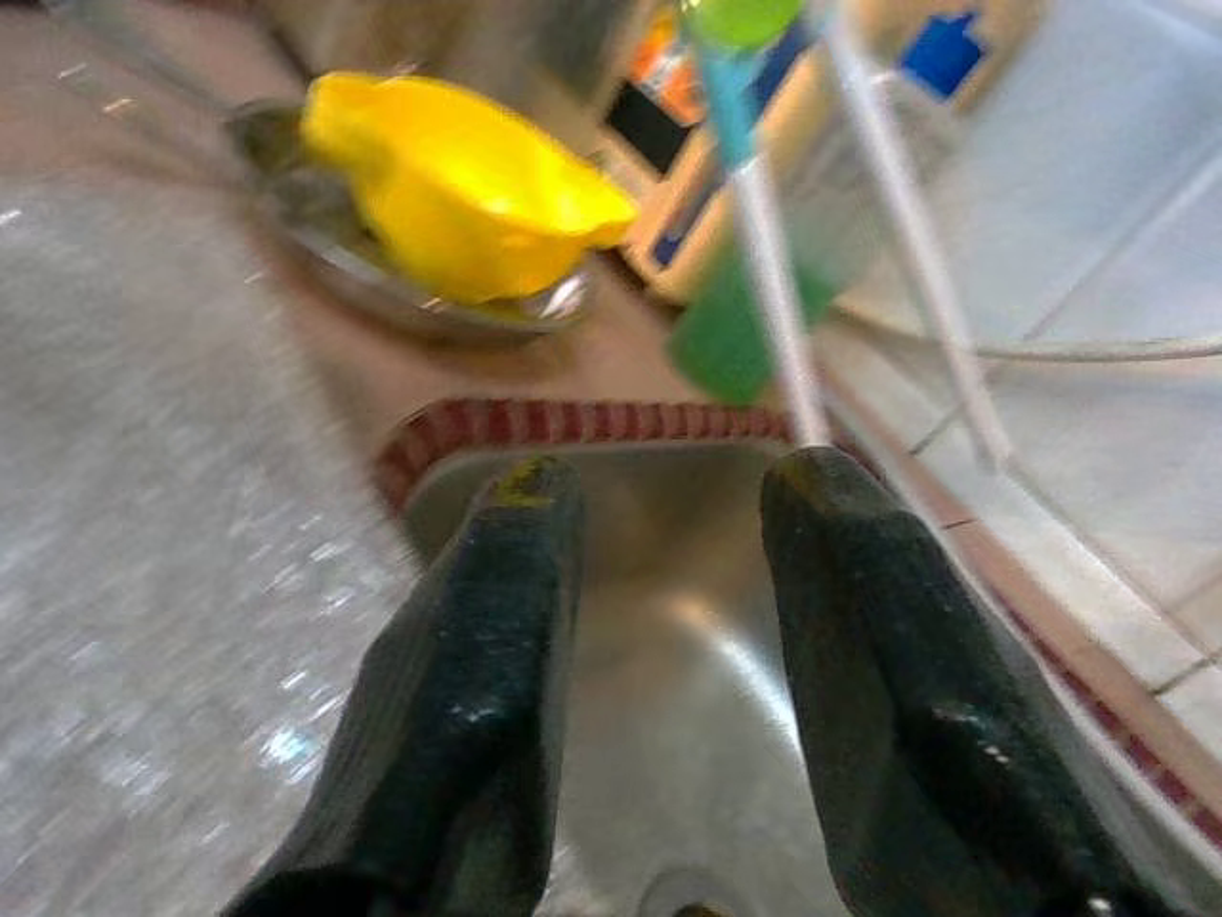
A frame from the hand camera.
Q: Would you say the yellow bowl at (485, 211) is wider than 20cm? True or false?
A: False
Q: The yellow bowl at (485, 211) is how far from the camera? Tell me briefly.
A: The yellow bowl at (485, 211) has a depth from the camera of 29.5cm.
